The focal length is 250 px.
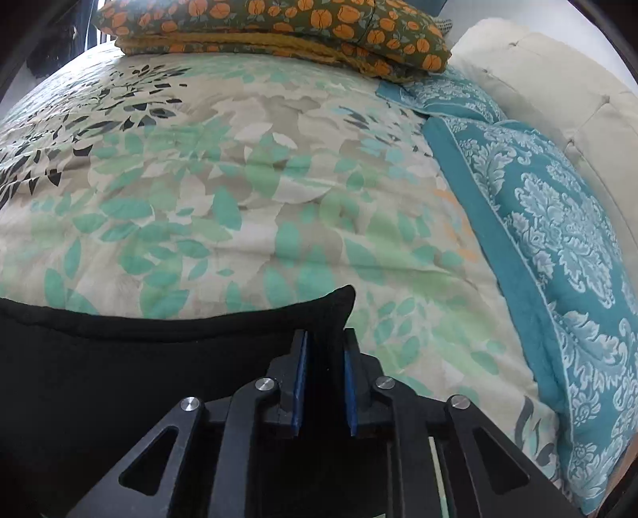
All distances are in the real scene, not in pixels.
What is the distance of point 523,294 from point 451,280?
0.112m

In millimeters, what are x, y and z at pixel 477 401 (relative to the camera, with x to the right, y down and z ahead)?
(111, 92, 133)

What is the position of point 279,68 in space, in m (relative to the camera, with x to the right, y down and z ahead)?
(-0.085, -0.404, 0.350)

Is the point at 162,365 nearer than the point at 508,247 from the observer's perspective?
Yes

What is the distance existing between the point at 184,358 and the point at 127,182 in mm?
160

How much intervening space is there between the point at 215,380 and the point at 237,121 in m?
0.251

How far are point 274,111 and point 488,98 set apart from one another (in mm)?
581

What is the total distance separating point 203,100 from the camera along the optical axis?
0.234 metres

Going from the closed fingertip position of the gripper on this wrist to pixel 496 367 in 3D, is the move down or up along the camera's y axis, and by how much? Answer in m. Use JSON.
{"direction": "down", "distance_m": 0.040}

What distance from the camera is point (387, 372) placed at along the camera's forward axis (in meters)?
0.132

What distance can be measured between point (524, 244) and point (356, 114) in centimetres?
28.7

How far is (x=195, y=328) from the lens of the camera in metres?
0.110

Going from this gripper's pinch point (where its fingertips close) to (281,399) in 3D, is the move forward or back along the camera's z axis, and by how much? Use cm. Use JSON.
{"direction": "back", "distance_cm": 6.0}

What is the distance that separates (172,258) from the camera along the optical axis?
0.129m

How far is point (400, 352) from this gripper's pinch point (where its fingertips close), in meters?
0.050

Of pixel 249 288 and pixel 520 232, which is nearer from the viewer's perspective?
pixel 249 288

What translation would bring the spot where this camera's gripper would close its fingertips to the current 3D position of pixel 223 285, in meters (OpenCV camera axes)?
(-0.057, -0.030, 0.001)

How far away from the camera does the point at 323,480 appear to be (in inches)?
3.29

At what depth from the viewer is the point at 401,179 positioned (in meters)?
0.241

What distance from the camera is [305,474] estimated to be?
83 mm

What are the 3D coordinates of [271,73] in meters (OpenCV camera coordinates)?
(-0.091, -0.358, 0.323)

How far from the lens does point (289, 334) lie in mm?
123

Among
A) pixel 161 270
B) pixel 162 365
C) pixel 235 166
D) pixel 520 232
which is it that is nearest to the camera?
pixel 162 365

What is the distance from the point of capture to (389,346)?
141 millimetres

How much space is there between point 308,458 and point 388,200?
208 mm

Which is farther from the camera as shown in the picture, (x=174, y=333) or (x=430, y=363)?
(x=430, y=363)

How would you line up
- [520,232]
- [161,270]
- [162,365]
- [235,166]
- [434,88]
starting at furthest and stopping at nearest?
[434,88]
[520,232]
[235,166]
[161,270]
[162,365]
